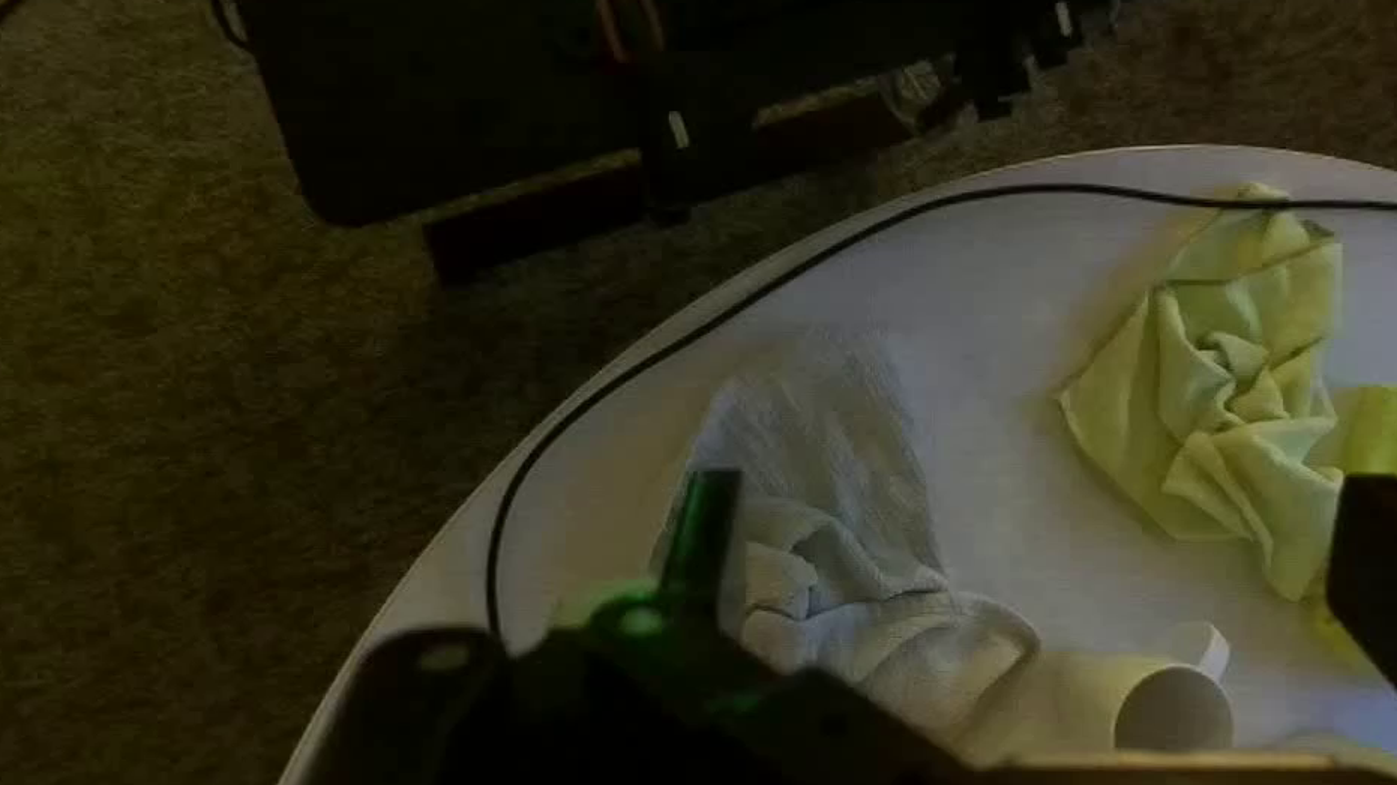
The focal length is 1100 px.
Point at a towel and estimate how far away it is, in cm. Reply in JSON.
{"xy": [1199, 416], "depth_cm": 73.2}
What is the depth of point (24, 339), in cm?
127.8
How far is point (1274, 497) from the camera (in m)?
0.716
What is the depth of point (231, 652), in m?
1.312
